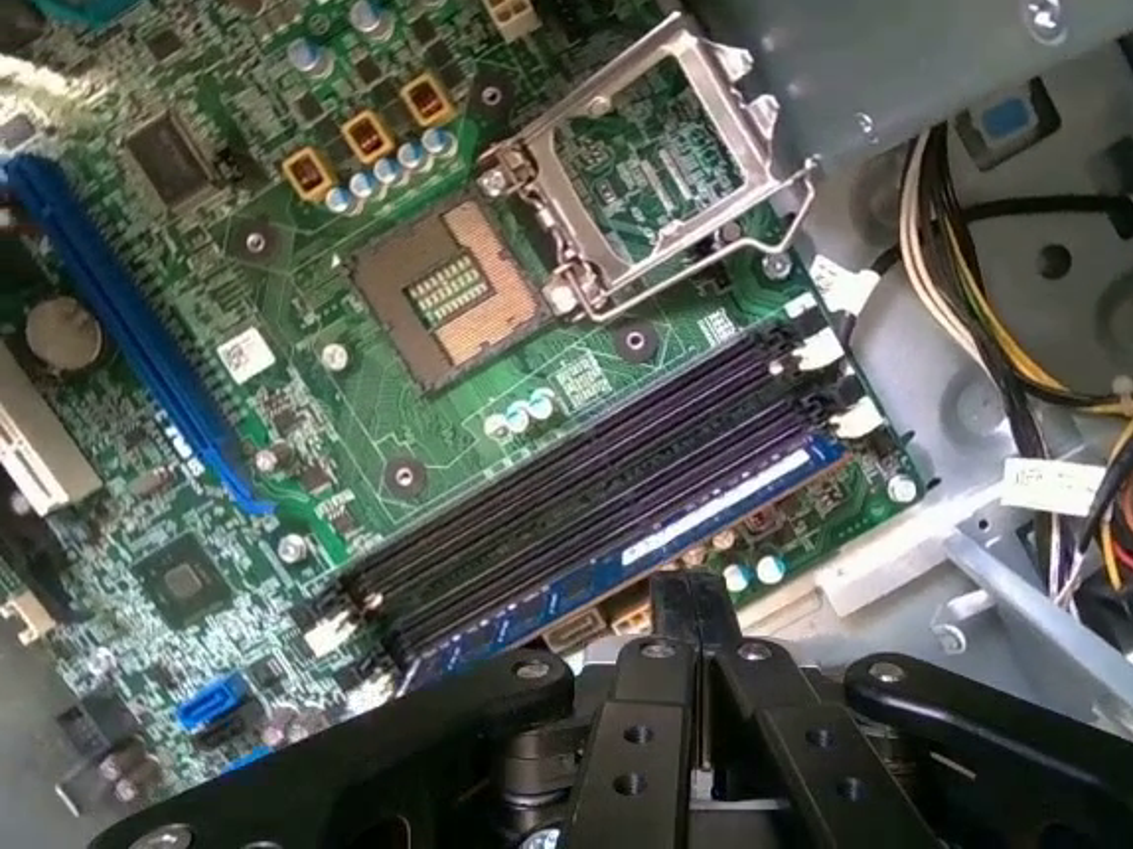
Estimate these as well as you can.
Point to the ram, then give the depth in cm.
(660, 536), 20cm
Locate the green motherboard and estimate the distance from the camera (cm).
(257, 356), 21cm
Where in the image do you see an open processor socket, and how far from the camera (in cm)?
(447, 289), 21cm
